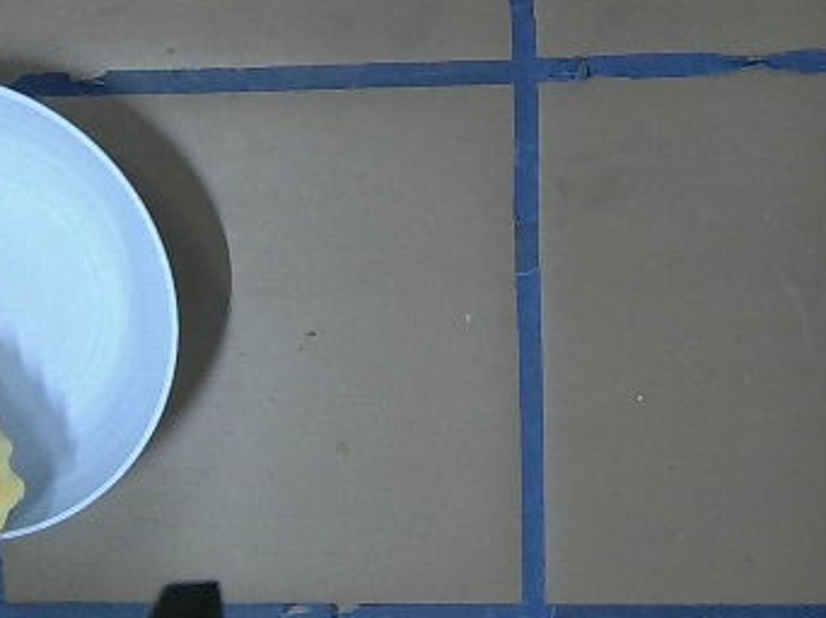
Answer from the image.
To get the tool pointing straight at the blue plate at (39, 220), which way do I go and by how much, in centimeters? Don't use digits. left twenty centimetres and up one centimetre
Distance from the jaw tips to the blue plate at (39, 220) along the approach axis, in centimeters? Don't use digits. thirty-three centimetres
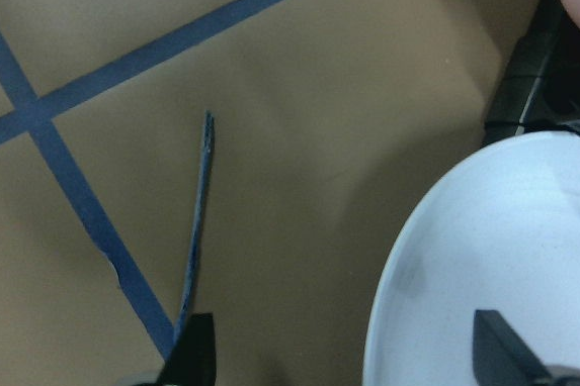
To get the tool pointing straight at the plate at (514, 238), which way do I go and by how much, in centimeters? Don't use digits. right eight centimetres and up two centimetres
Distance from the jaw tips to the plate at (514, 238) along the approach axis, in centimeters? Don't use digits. four centimetres
